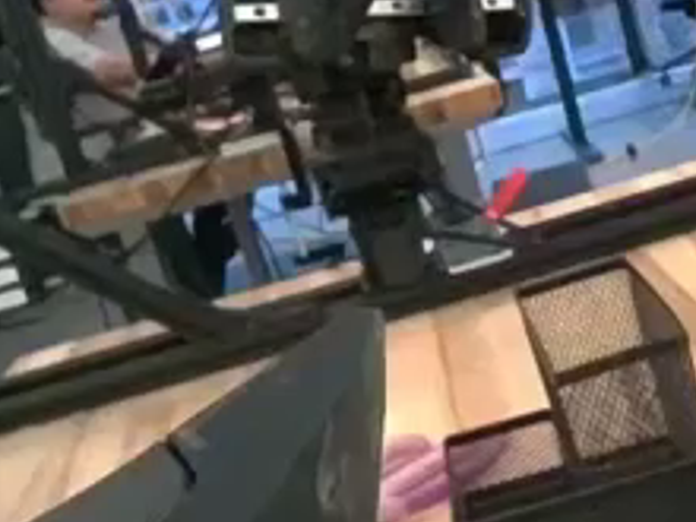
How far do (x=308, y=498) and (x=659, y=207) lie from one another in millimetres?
748

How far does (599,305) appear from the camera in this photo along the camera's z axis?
0.441 metres

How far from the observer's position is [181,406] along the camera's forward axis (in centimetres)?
73.8

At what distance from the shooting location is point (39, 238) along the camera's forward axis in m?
0.806

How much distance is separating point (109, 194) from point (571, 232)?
73.4 cm

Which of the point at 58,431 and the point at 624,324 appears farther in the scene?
the point at 58,431

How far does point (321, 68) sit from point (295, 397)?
0.515m

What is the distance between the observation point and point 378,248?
2.523 feet

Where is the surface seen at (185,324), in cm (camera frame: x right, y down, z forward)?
(-12.0, 4.7, 81.5)

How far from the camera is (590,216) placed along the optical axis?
79.6 cm

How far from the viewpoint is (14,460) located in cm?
73.8

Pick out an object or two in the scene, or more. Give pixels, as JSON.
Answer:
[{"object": "organizer", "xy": [612, 453]}]

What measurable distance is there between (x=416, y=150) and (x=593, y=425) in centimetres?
34.6

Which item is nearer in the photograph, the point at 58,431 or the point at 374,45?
the point at 374,45

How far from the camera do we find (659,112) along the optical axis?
396.6cm

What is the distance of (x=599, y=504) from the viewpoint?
0.385 meters

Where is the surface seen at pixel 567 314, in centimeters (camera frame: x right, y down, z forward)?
(9.6, 2.3, 44.2)
